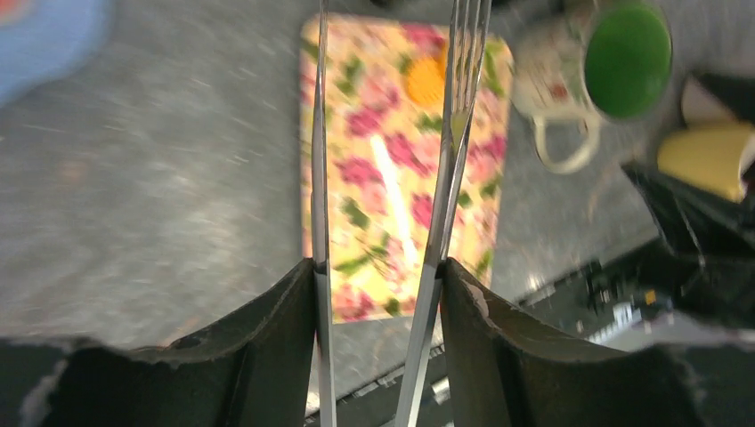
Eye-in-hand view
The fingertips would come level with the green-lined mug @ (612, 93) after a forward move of 23cm.
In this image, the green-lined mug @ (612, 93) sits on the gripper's right.
